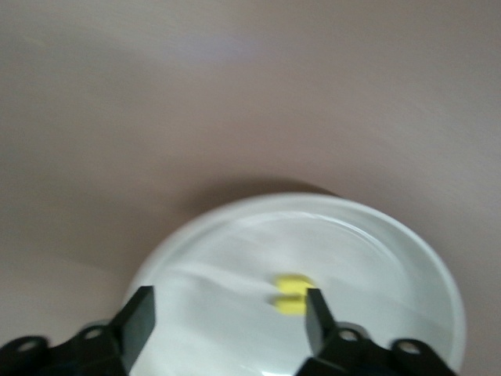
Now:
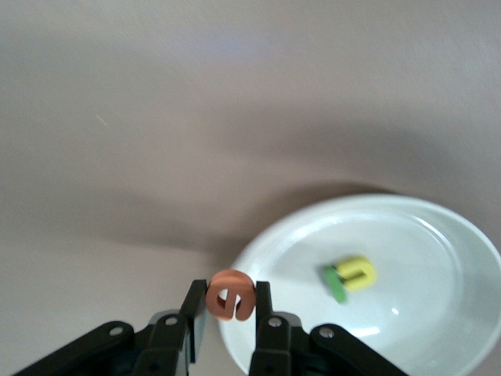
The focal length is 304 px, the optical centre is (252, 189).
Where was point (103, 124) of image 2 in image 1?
[47, 52]
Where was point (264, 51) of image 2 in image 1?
[255, 18]
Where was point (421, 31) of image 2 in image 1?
[418, 42]
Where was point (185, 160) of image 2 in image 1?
[137, 120]
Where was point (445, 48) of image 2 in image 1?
[438, 67]
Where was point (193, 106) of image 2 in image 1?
[161, 59]
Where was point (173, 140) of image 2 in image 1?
[127, 93]
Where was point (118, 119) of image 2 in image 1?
[67, 50]
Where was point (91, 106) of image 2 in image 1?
[37, 25]
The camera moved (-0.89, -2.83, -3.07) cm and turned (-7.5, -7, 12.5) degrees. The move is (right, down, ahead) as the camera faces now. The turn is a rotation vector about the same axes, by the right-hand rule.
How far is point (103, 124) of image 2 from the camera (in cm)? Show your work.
Same point in image 1: (47, 52)
Lens distortion: small
Corrected for the turn = (47, 52) rotated by (7.5, 7, -12.5) degrees = (59, 59)
Parallax in y = 59 - 124 = -65 px
Pixels from centre = 59 - 189 = -130 px
Depth = (focal length * move down - pixels from centre * move ahead) / parallax = (304 * (-2.83) - (-130) * (-3.07)) / (-65) = (-860.32 - 399.1) / (-65) = -1259.42 / (-65) = 19.4 cm
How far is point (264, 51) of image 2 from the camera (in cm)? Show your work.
Same point in image 1: (255, 18)
Lens distortion: small
Corrected for the turn = (255, 18) rotated by (7.5, 7, -12.5) degrees = (249, -39)
Parallax in y = -39 - 51 = -90 px
Pixels from centre = -39 - 189 = -228 px
Depth = (focal length * move down - pixels from centre * move ahead) / parallax = (304 * (-2.83) - (-228) * (-3.07)) / (-90) = (-860.32 - 699.96) / (-90) = -1560.28 / (-90) = 17.3 cm
